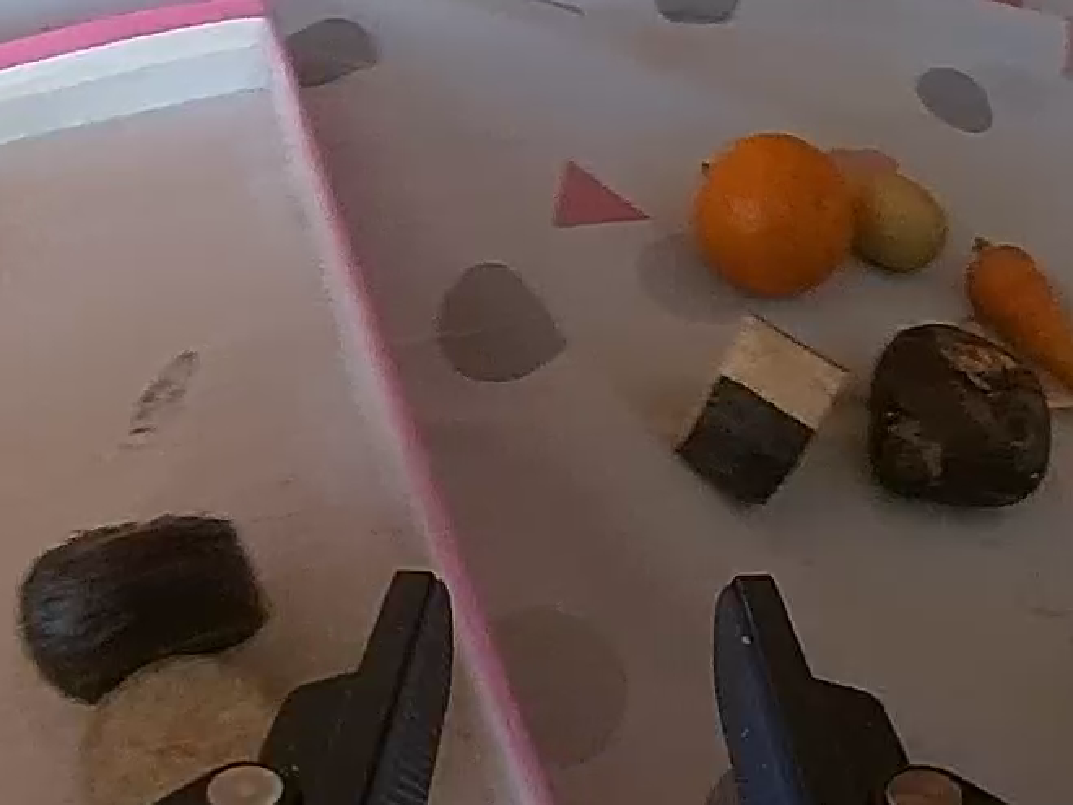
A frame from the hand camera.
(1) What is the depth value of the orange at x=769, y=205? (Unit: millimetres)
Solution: About 234mm.
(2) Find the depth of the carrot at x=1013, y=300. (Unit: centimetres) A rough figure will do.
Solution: About 25cm.
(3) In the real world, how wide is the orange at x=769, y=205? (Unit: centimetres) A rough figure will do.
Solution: About 4cm.
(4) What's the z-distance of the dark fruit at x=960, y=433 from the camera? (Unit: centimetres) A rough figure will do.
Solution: About 21cm.
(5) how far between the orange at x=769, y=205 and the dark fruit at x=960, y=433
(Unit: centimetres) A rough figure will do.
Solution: About 7cm.
